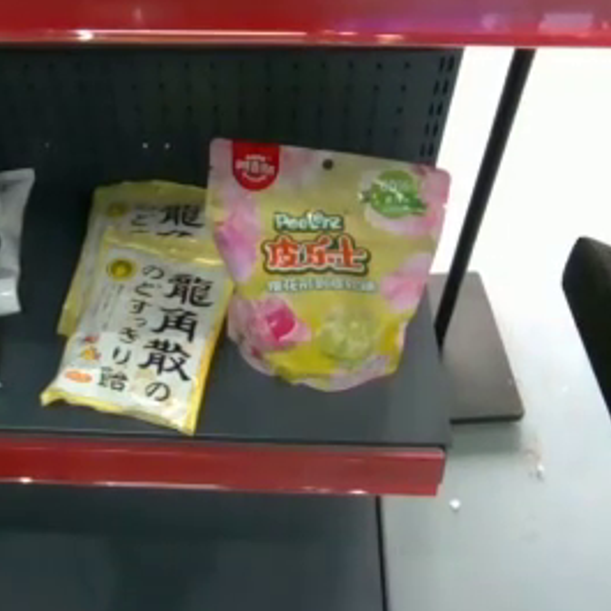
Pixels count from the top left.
<question>Jaw opening for the snack bags seen at column 146, row 326? Roughly is fine. Don't use digits.</question>
<answer>Twelve centimetres</answer>
<question>Tell me how far into the scene the snack bags seen at column 146, row 326 sits, measured from the camera. Roughly is fine. Don't use digits.</question>
<answer>Sixty-six centimetres</answer>
